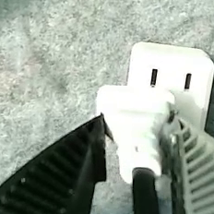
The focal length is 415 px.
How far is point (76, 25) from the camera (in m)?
0.160
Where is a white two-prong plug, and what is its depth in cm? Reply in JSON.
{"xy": [134, 117], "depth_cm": 13.2}
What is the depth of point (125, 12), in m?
0.159
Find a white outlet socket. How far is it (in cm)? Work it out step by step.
Location: (175, 76)
Opposite edges: (127, 76), (211, 90)
Size in the image = √((211 - 127)² + (90 - 76)²) = 85 px
Actual size ≈ 3.3 cm
Depth = focal length × actual size / size in the image = 415 × 3.3 / 85 = 16.1 cm
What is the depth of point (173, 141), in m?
0.122
